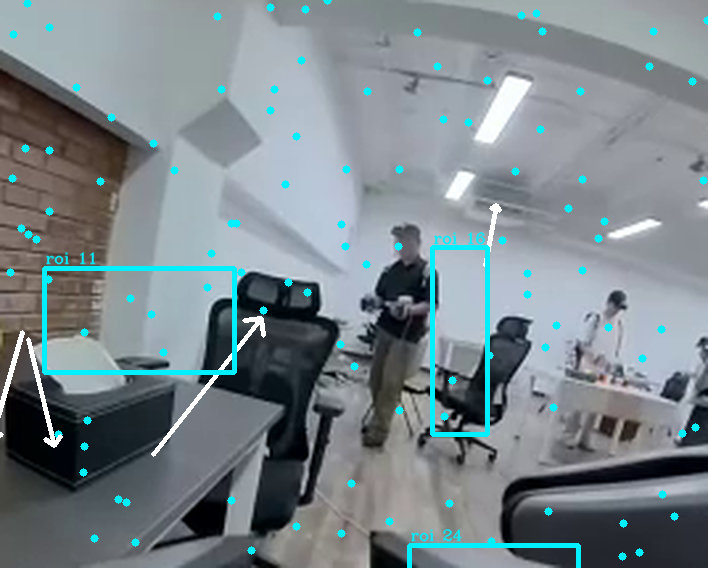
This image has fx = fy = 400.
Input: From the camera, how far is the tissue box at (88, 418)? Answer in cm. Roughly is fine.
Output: From where the picture was taken, the tissue box at (88, 418) is about 36 cm away.
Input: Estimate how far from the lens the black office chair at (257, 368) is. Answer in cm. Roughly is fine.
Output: In camera coordinates, the black office chair at (257, 368) has a depth of 146 cm.
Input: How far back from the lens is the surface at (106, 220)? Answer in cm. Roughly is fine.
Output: In this image, the depth of the surface at (106, 220) is roughly 125 cm.
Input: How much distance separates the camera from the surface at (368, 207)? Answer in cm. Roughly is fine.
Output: Seen from the camera, the surface at (368, 207) lies at a depth of 535 cm.
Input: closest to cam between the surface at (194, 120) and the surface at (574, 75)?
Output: When the surface at (194, 120) and the surface at (574, 75) are compared by distance to the camera, the closer is the surface at (194, 120).
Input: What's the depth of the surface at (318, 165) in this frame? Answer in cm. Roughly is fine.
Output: The estimated depth of the surface at (318, 165) from the camera is 344 cm.
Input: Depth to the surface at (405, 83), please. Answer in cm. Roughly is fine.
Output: The distance from the camera to the surface at (405, 83) comes out to 360 cm.
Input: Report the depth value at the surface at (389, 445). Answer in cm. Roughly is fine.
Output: Along the camera's viewing axis, the surface at (389, 445) is 284 cm out.
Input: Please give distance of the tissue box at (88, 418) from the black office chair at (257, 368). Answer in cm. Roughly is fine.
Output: From the tissue box at (88, 418) to the black office chair at (257, 368) it is 111 cm.
